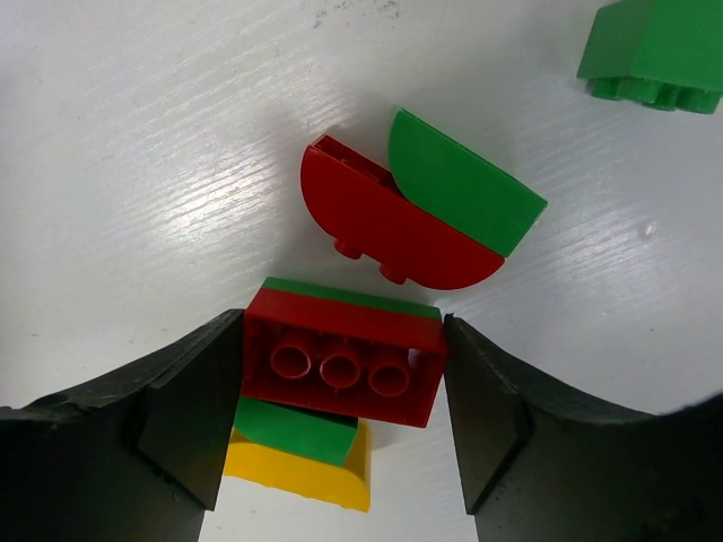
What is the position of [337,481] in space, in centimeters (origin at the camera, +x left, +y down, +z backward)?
(0.9, 7.5, -16.1)

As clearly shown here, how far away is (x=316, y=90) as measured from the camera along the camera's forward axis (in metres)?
0.139

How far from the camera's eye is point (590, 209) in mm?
149

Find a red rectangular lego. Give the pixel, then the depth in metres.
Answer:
(340, 367), 0.142 metres

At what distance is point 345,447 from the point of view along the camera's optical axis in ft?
0.505

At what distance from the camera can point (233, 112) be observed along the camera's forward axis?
0.143 meters

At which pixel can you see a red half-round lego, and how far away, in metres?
(384,232), 0.124 metres

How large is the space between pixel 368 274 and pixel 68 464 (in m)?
0.114

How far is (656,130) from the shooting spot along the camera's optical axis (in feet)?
0.455

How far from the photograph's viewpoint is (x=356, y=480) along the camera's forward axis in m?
0.160

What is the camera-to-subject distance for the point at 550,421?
2.48 inches

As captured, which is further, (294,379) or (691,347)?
(691,347)

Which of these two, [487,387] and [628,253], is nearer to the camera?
[487,387]

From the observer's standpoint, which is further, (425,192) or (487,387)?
(425,192)

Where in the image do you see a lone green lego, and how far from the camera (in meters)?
(655,51), 0.103 meters

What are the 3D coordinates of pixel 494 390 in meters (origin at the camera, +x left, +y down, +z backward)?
(-0.026, 0.023, -0.088)

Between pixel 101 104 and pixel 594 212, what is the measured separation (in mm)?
168

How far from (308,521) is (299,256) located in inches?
5.36

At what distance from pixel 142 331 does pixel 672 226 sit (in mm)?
199

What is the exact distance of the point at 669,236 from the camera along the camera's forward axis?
0.152 meters
